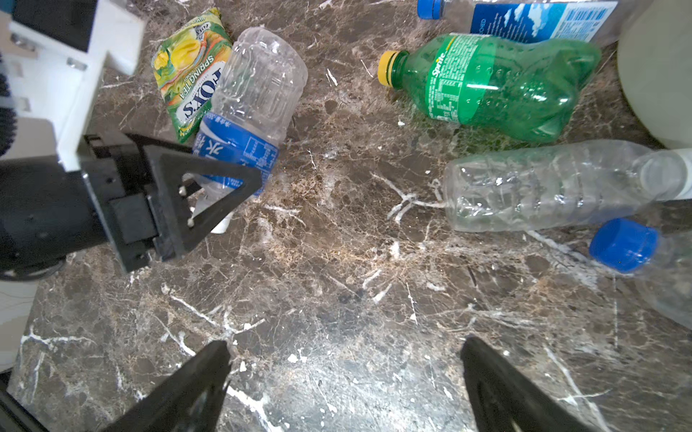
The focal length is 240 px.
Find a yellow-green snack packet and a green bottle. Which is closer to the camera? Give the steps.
Yellow-green snack packet: at (191, 71), depth ≈ 32.8 cm
Green bottle: at (497, 82), depth ≈ 17.2 cm
Comparison: 17.2 < 32.8
Closer to the camera: green bottle
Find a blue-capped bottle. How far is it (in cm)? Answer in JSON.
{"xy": [625, 245], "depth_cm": 15.2}
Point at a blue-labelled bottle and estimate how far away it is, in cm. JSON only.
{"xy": [535, 18], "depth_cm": 18.8}
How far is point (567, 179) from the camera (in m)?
0.164
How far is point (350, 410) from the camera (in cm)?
22.3
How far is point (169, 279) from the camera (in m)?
0.319
